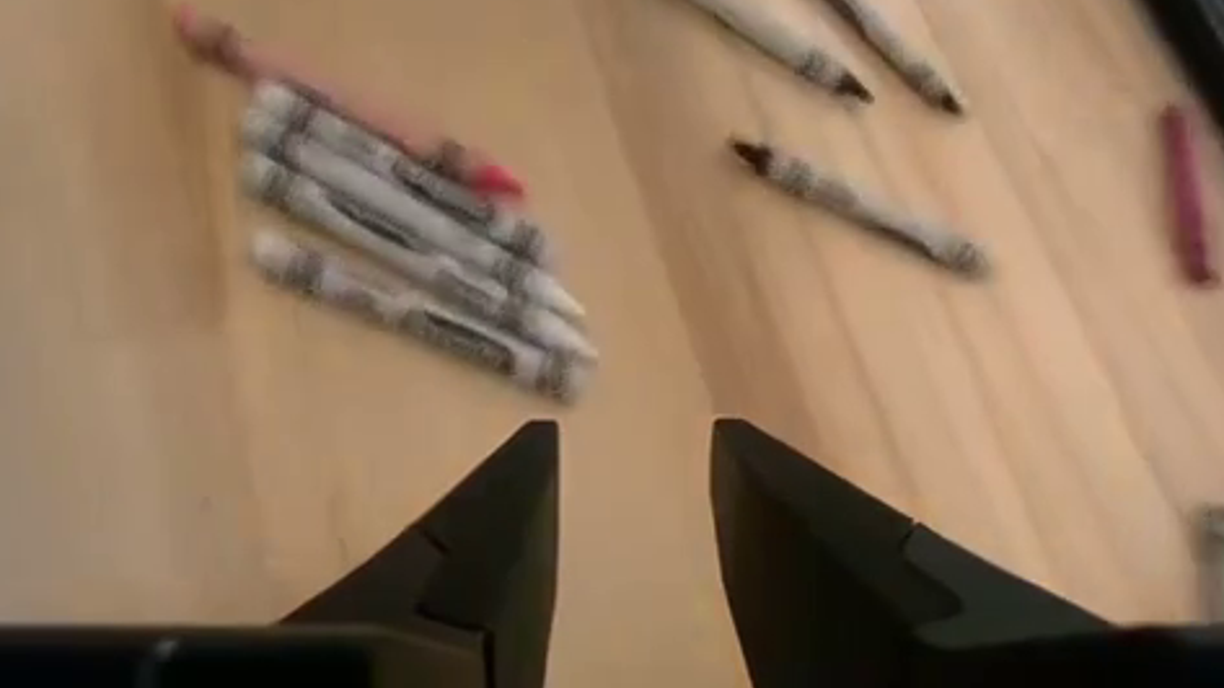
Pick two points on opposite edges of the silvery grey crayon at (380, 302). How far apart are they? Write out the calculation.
Actual size ~ 8.1 cm
Endpoints: (251, 249), (584, 386)
Size in the image = sqrt((584 - 251)**2 + (386 - 249)**2) = 360 px
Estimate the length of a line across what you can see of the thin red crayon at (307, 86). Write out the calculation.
Actual size ~ 9.4 cm
Endpoints: (174, 20), (521, 194)
Size in the image = sqrt((521 - 174)**2 + (194 - 20)**2) = 388 px
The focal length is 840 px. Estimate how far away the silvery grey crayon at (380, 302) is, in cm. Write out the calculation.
Distance from the camera = focal length * actual size / size in the image = 840 * 8.1 / 360 = 18.9 cm
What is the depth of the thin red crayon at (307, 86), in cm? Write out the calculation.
Distance from the camera = focal length * actual size / size in the image = 840 * 9.4 / 388 = 20.4 cm
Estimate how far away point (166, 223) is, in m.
0.186
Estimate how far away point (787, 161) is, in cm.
24.6
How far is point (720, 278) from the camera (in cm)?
23.0
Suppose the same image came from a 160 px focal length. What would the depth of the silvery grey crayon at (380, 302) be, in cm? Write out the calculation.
Distance from the camera = focal length * actual size / size in the image = 160 * 8.1 / 360 = 3.6 cm
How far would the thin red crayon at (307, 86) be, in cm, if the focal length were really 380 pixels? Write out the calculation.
Distance from the camera = focal length * actual size / size in the image = 380 * 9.4 / 388 = 9.2 cm
